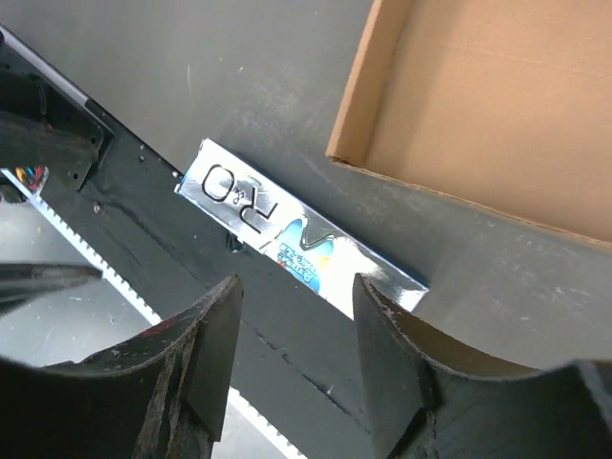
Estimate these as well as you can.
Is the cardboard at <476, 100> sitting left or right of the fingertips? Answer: Right
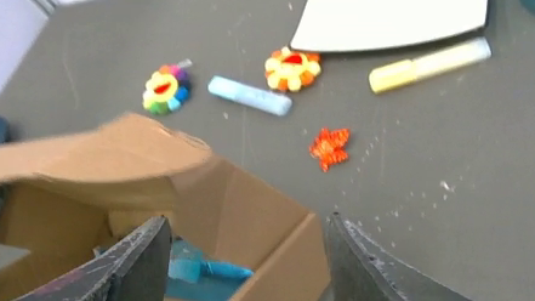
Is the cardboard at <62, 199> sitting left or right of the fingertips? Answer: Left
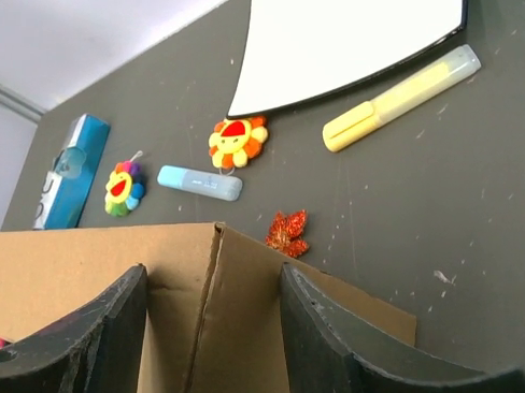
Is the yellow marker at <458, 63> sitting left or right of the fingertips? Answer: Right
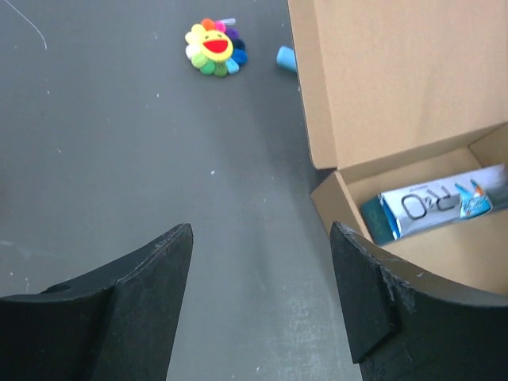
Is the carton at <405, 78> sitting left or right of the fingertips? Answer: Right
